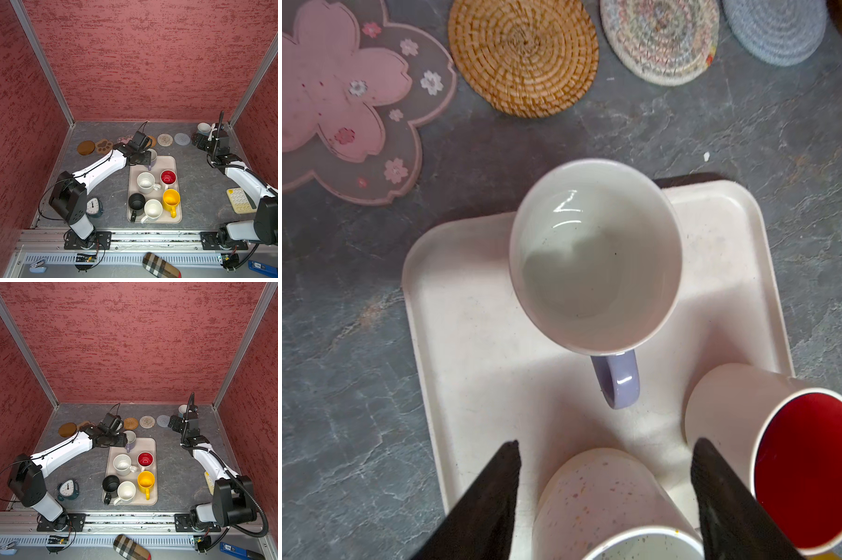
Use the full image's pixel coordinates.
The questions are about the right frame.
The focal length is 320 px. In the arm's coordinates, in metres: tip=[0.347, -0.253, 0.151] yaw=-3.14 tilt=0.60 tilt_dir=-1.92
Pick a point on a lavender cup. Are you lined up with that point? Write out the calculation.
Lavender cup: pixel (592, 262)
Where the gripper would land, going straight down: (559, 372)
Error right in the image ≈ 0.024 m
Error up in the image ≈ 0.075 m
Image right, in the arm's axes = (cos(yaw), sin(yaw)) = (cos(-3.14), sin(-3.14)) = (-1.000, -0.002)
Image up, in the arm's axes = (-sin(yaw), cos(yaw)) = (0.002, -1.000)
Move = error right × image right + error up × image up = 0.024 × (-1.000, -0.002) + 0.075 × (0.002, -1.000) = (-0.024, -0.075) m
Target = tip + move = (0.347, -0.253) + (-0.024, -0.075) = (0.323, -0.328) m
Length of the move = √((-0.024)² + (-0.075)²) = 0.079 m
Lined up (within 0.02 m)? 0.079 ≥ 0.02, so no
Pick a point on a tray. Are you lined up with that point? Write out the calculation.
Tray: pixel (462, 310)
Where the gripper would land, going straight down: (559, 372)
Error right in the image ≈ -0.066 m
Error up in the image ≈ 0.042 m
Image right, in the arm's axes = (cos(yaw), sin(yaw)) = (cos(-3.14), sin(-3.14)) = (-1.000, -0.002)
Image up, in the arm's axes = (-sin(yaw), cos(yaw)) = (0.002, -1.000)
Move = error right × image right + error up × image up = -0.066 × (-1.000, -0.002) + 0.042 × (0.002, -1.000) = (0.066, -0.042) m
Target = tip + move = (0.347, -0.253) + (0.066, -0.042) = (0.413, -0.295) m
Length of the move = √(0.066² + (-0.042)²) = 0.078 m
Lined up (within 0.02 m)? 0.078 ≥ 0.02, so no
